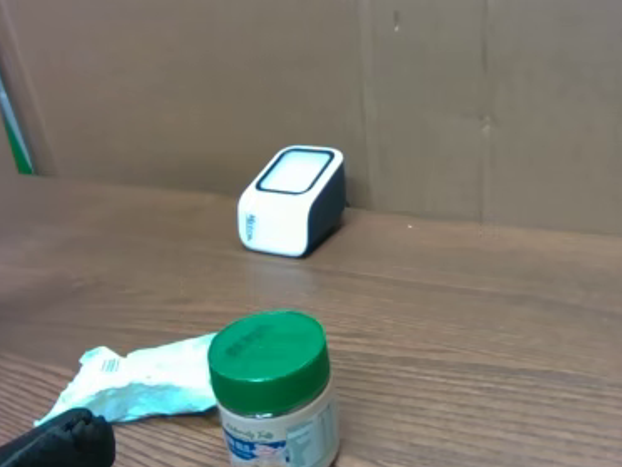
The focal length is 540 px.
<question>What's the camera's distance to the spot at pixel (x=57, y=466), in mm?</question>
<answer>86</answer>
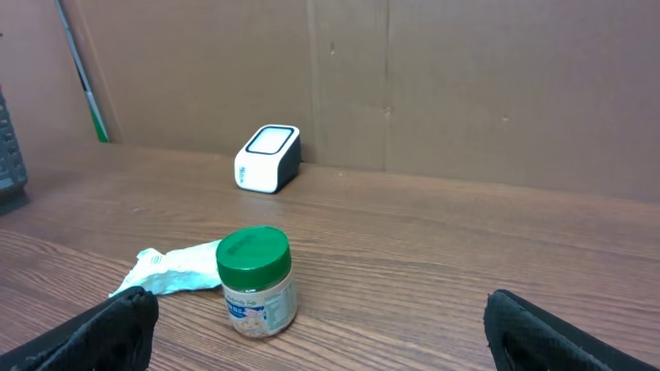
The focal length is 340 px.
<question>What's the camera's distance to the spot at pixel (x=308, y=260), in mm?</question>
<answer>413</answer>
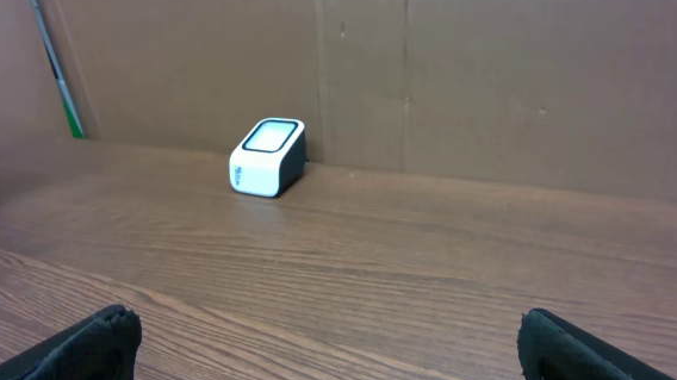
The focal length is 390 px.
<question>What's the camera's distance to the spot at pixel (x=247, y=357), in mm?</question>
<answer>319</answer>
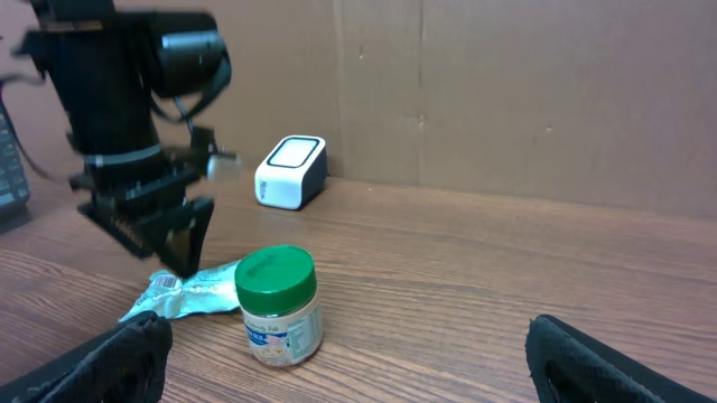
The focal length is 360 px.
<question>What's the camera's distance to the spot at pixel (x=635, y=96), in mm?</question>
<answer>478</answer>
